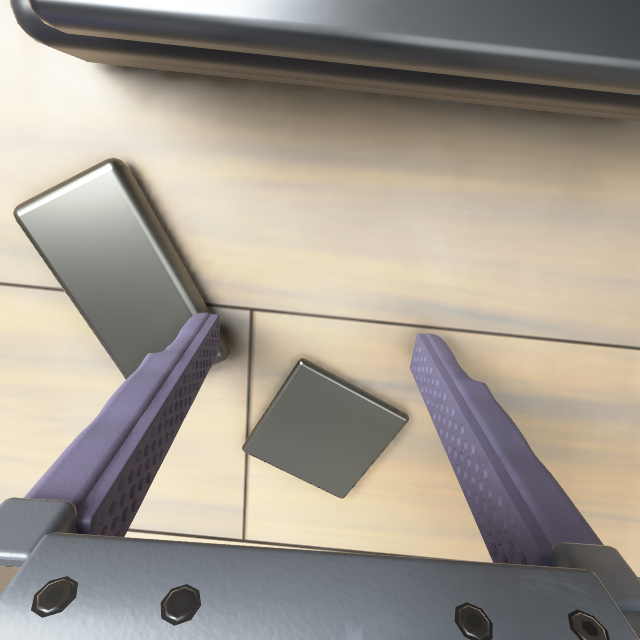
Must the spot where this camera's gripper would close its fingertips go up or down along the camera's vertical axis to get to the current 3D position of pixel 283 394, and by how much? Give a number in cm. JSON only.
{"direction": "down", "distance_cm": 2.5}

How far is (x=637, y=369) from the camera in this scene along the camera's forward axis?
17.8 cm

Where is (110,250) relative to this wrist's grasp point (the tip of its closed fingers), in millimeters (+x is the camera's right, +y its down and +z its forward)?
(-80, -36, -14)

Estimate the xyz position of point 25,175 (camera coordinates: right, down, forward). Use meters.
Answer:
(-0.114, -0.056, 0.154)

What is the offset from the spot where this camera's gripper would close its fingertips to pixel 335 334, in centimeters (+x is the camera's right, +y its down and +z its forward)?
(0.8, -0.3, 0.8)

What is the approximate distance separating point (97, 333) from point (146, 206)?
5.9 centimetres

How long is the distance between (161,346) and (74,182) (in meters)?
0.069

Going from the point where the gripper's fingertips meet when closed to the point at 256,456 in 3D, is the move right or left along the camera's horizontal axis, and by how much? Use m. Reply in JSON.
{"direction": "left", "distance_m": 0.030}

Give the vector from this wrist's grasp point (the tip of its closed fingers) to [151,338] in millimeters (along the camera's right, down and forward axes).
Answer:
(-70, -1, 0)

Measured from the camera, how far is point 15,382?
0.190 m

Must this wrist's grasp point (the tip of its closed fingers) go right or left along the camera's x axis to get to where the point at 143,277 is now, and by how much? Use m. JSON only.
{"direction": "left", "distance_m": 0.069}

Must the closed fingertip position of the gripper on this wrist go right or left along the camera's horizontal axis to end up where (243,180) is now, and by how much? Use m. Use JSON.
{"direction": "left", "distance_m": 0.028}

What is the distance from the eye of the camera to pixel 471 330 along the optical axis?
0.568 feet

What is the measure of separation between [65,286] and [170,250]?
0.151 ft

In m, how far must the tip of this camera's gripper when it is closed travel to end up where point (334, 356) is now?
0.016

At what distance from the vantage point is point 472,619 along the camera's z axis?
51mm

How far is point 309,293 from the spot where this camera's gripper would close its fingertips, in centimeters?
2.1

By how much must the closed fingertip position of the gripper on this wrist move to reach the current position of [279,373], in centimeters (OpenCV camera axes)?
(-1.8, 1.5, 1.6)

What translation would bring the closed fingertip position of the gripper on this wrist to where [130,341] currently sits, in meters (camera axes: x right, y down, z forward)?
(-0.079, 0.000, 0.001)

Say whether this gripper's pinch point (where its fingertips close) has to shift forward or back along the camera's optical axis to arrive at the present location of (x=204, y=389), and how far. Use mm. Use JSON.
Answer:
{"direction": "forward", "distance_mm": 20}
